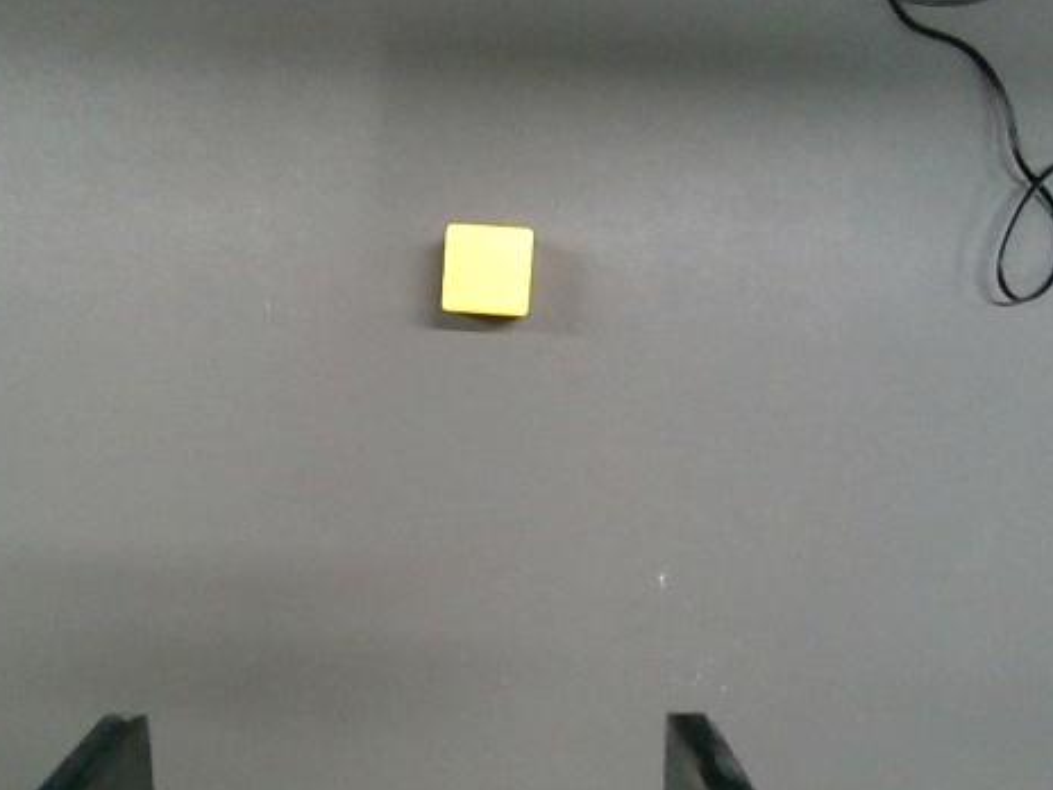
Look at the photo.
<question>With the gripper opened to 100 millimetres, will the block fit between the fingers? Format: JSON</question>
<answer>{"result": true}</answer>
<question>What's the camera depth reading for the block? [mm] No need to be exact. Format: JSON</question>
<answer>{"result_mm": 503}</answer>
